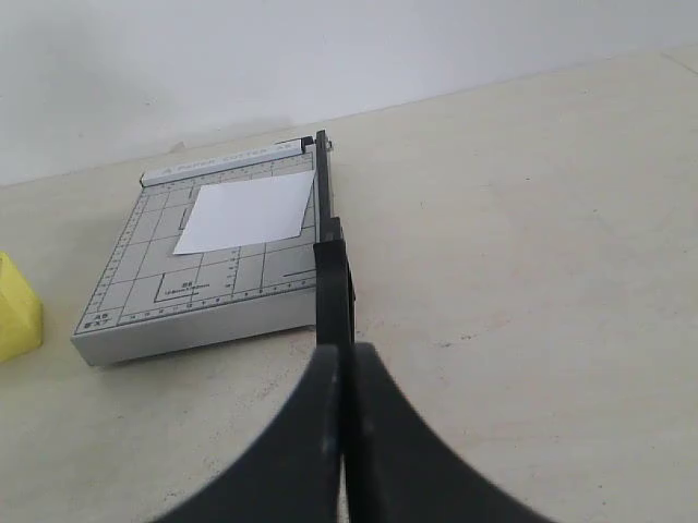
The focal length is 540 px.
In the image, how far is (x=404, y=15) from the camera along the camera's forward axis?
58.6cm

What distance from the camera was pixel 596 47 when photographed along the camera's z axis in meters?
0.622

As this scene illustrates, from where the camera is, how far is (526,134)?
529 millimetres

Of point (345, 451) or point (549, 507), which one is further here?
point (549, 507)

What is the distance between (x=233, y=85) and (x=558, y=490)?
20.65 inches

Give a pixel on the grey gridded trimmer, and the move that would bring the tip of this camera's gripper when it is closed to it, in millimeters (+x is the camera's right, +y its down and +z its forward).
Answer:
(197, 295), offset (-103, 8, 252)

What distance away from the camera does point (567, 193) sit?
1.442 feet

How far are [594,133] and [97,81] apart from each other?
0.528 metres

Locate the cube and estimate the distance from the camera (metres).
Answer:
(16, 311), 0.405 metres

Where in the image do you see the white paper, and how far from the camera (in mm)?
(249,210), 448 mm

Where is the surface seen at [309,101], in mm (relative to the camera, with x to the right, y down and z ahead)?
(-45, -162, 639)

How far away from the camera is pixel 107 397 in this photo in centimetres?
36.6

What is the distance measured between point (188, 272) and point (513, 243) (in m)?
0.243

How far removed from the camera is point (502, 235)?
0.414m

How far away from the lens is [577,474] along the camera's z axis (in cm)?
26.1

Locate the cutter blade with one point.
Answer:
[333, 274]

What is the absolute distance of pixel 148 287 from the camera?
0.392 meters

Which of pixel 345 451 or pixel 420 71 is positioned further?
pixel 420 71

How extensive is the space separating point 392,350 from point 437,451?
0.274 metres

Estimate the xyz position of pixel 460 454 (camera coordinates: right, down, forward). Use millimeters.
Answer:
(59, 113, 281)

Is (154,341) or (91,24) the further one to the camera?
(91,24)
